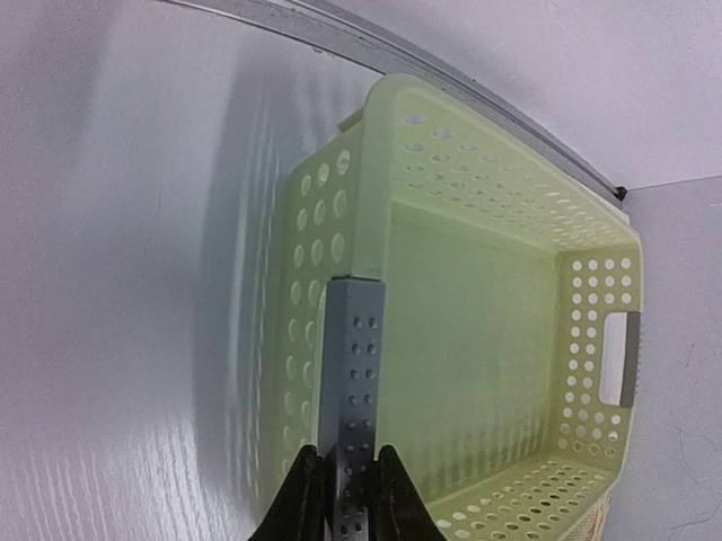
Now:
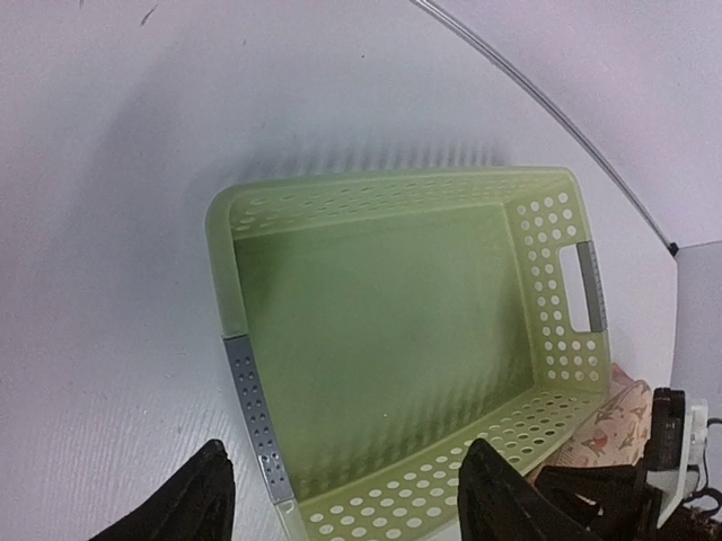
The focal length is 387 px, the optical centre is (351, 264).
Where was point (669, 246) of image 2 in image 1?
[615, 191]
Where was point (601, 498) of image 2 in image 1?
moved
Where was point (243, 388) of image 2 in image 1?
moved
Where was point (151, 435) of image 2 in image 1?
out of view
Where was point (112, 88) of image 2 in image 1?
out of view
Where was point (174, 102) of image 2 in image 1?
out of view
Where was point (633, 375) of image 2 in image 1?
hidden
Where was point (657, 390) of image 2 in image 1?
moved
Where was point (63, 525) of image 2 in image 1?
out of view
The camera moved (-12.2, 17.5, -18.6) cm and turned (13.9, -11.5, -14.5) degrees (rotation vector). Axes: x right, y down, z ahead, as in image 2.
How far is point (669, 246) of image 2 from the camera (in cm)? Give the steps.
Same point in image 1: (615, 191)
Lens distortion: too large to triangulate
Depth ≈ 65.4 cm
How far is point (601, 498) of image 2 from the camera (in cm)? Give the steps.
Same point in image 1: it moved, so can't triangulate
Depth ≈ 19.8 cm
